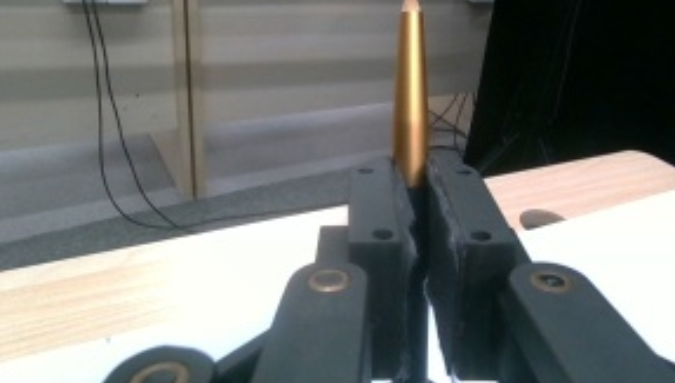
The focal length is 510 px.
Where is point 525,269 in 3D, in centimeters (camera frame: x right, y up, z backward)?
(2.7, -1.1, -7.2)

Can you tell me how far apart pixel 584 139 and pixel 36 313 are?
1533mm

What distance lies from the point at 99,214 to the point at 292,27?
0.77 metres

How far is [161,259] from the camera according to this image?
35.9cm

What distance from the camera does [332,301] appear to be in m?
0.07

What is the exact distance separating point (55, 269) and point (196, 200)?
128.8 centimetres

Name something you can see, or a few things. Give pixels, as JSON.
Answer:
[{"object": "pencil", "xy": [410, 85]}]

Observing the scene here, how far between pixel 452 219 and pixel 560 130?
1645 mm

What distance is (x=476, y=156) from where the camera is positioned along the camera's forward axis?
1.55m

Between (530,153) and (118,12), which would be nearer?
(118,12)

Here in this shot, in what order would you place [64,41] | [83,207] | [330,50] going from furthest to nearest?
[330,50] > [83,207] > [64,41]

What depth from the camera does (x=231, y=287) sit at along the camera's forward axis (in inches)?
13.53

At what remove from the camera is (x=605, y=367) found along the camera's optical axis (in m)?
0.05

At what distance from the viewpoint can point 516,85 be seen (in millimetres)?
1441

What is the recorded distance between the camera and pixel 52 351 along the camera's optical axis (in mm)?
263

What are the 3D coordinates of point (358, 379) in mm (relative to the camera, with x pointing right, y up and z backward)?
(2, -20, -54)

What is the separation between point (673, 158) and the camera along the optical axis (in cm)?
127.0
